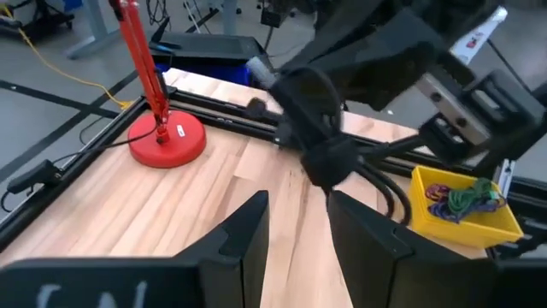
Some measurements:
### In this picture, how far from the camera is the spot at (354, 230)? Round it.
Around 0.08 m

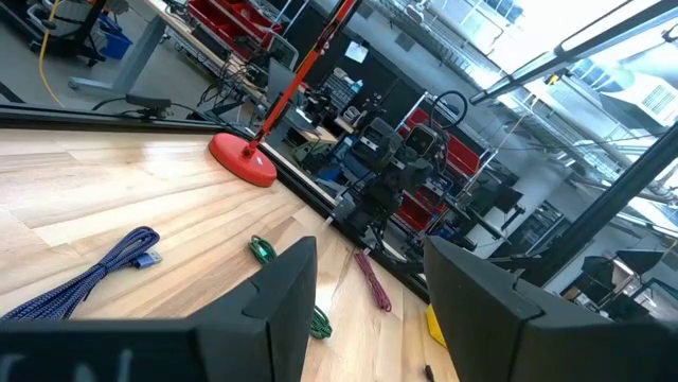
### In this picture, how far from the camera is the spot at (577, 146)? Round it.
Around 4.47 m

